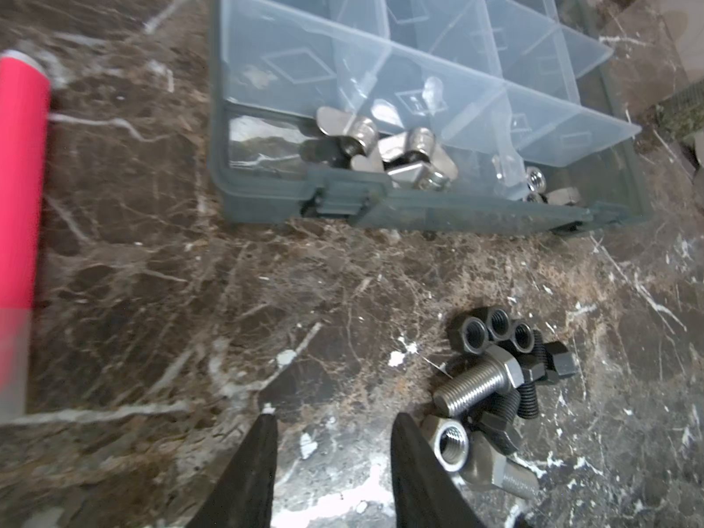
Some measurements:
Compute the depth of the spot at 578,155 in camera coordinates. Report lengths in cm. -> 25.7 centimetres
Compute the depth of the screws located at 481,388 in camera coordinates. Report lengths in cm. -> 17.1 centimetres
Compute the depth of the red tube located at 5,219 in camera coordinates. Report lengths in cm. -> 10.0 centimetres
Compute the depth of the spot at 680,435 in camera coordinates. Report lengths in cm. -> 27.4 centimetres
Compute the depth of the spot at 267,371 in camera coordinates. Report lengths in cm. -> 14.0 centimetres
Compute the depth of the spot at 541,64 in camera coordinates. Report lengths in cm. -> 22.1 centimetres
